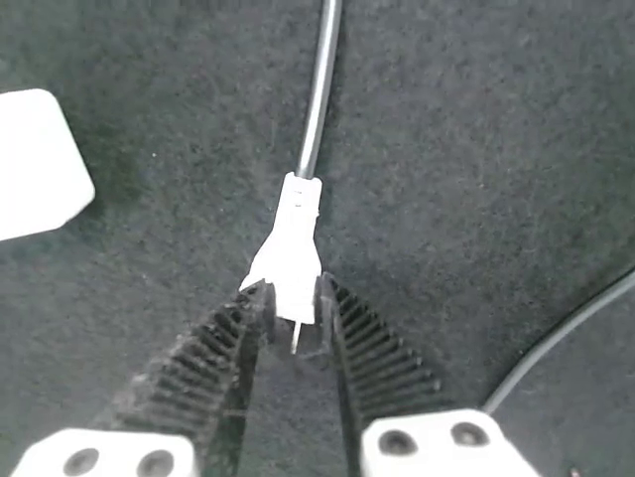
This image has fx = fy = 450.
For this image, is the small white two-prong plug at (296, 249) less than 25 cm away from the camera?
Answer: yes
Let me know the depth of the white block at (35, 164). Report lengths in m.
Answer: about 0.100 m
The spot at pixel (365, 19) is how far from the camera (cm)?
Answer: about 10.4 cm
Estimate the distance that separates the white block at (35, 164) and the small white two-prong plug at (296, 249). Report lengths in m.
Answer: about 0.063 m
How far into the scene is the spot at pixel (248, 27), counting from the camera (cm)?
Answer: about 10.4 cm
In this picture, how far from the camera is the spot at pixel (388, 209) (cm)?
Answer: about 12.1 cm
